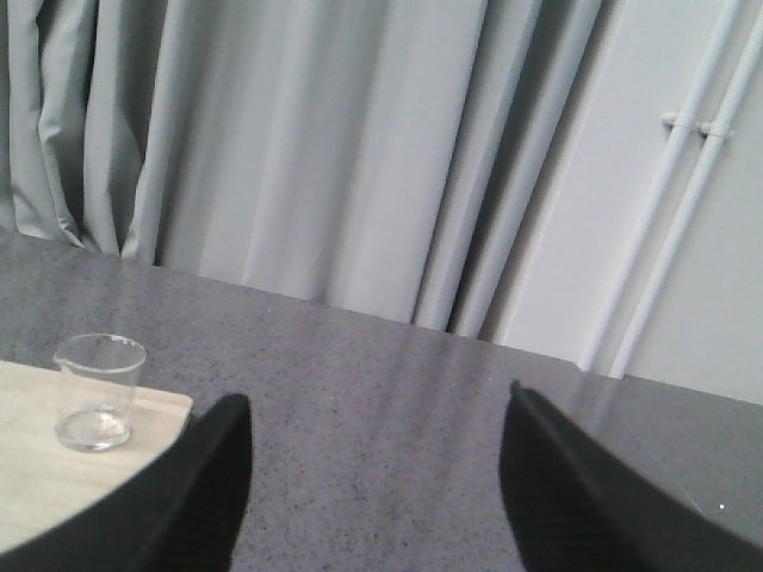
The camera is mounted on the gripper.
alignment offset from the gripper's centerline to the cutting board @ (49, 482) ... Left: 19 centimetres / down: 16 centimetres
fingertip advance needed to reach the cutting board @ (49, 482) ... 18 centimetres
